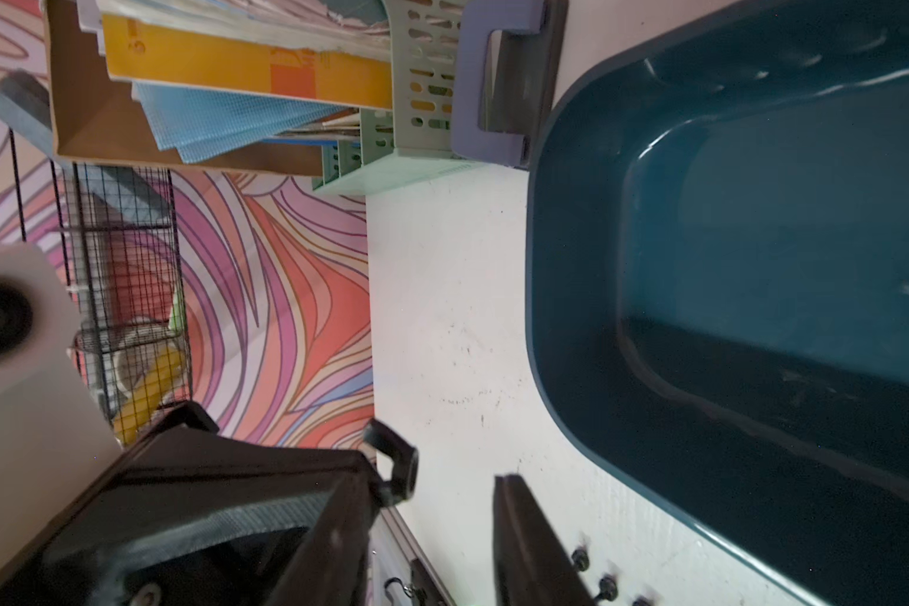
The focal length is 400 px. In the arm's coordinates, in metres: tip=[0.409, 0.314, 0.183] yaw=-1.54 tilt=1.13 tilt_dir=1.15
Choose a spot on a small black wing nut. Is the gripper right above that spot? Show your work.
Small black wing nut: pixel (607, 589)
Going straight down, the gripper lands at: (780, 389)
Gap right in the image ≈ -0.088 m
Gap up in the image ≈ -0.152 m
Image right, in the arm's axes = (cos(yaw), sin(yaw)) = (cos(-1.54), sin(-1.54)) = (0.031, -1.000)
Image up, in the arm's axes = (-sin(yaw), cos(yaw)) = (1.000, 0.031)
Move = gap right × image right + gap up × image up = -0.088 × (0.031, -1.000) + (-0.152) × (1.000, 0.031) = (-0.155, 0.083) m
Goal = tip + move = (0.409, 0.314) + (-0.155, 0.083) = (0.254, 0.397) m
Length of the move = √((-0.155)² + 0.083²) = 0.176 m
Lined up (within 0.02 m)? 0.176 ≥ 0.02, so no
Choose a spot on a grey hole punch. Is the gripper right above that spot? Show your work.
Grey hole punch: pixel (504, 80)
Going straight down, the gripper lands at: (780, 389)
Gap right in the image ≈ -0.170 m
Gap up in the image ≈ 0.176 m
Image right, in the arm's axes = (cos(yaw), sin(yaw)) = (cos(-1.54), sin(-1.54)) = (0.031, -1.000)
Image up, in the arm's axes = (-sin(yaw), cos(yaw)) = (1.000, 0.031)
Move = gap right × image right + gap up × image up = -0.170 × (0.031, -1.000) + 0.176 × (1.000, 0.031) = (0.171, 0.175) m
Goal = tip + move = (0.409, 0.314) + (0.171, 0.175) = (0.580, 0.489) m
Length of the move = √(0.171² + 0.175²) = 0.245 m
Lined up (within 0.02 m)? 0.245 ≥ 0.02, so no
